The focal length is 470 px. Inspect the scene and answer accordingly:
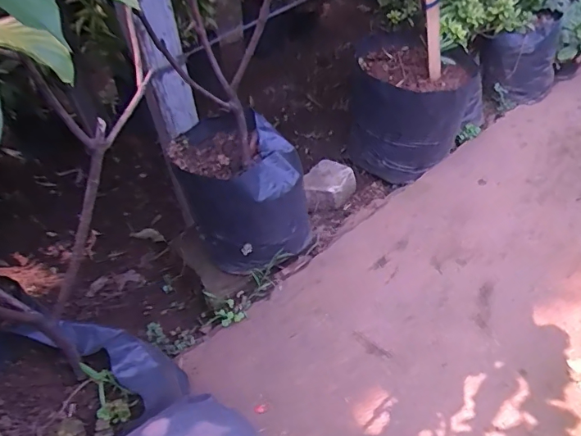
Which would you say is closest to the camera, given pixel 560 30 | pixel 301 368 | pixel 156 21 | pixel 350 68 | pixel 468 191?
pixel 156 21

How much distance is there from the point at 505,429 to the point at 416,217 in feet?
1.39

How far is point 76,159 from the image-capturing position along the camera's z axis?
1.29 metres

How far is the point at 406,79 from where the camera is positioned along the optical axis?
100.9cm

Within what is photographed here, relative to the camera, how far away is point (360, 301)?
861 millimetres

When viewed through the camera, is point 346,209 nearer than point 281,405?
No

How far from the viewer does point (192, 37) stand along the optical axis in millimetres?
1301

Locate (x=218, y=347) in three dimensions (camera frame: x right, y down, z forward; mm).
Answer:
(-123, 221, 810)

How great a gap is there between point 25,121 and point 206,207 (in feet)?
2.43

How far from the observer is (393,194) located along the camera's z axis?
3.460ft

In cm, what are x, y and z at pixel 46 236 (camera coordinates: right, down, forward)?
(-57.5, 4.3, 111.3)

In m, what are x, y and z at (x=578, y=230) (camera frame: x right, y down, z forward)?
(0.563, 0.025, 0.927)

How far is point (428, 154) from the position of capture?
103.9 centimetres

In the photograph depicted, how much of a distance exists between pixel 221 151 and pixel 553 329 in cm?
65.2

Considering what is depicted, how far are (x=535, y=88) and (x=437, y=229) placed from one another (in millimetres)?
525

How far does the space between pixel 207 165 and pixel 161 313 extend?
1.032 ft

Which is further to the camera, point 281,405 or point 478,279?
point 478,279

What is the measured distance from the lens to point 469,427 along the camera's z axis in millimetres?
697

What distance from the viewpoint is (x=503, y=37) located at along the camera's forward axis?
1.11 m

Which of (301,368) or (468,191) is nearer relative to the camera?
(301,368)

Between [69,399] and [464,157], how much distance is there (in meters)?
0.92

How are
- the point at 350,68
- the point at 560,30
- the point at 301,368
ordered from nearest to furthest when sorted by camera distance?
the point at 301,368
the point at 560,30
the point at 350,68

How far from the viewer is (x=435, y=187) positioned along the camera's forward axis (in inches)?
40.62
